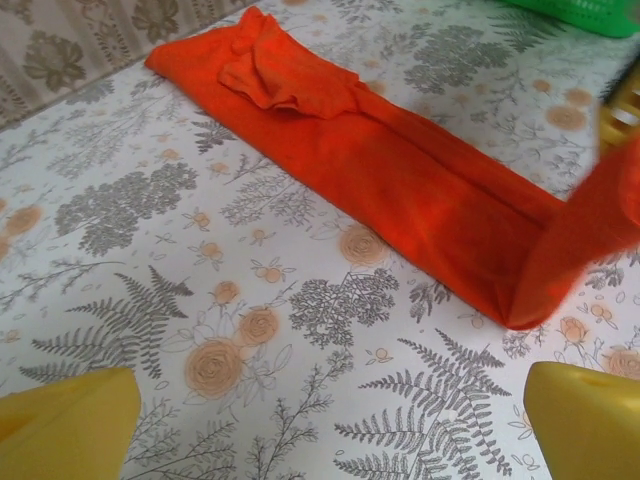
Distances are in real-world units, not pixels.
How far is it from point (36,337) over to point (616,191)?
about 14.7 inches

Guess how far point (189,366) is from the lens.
about 10.6 inches

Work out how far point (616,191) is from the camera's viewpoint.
about 6.5 inches

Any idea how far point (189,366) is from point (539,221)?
about 11.4 inches

